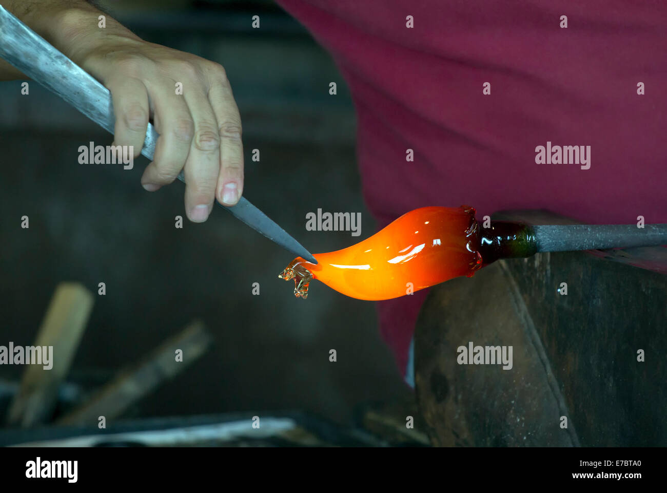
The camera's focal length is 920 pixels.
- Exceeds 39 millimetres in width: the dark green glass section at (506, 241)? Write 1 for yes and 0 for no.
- 0
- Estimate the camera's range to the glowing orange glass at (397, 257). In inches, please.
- About 25.5 inches.
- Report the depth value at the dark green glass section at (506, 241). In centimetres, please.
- About 64.8 centimetres.
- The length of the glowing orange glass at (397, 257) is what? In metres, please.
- About 0.144 metres.
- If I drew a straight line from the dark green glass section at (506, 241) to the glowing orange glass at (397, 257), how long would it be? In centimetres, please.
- About 7.8 centimetres.
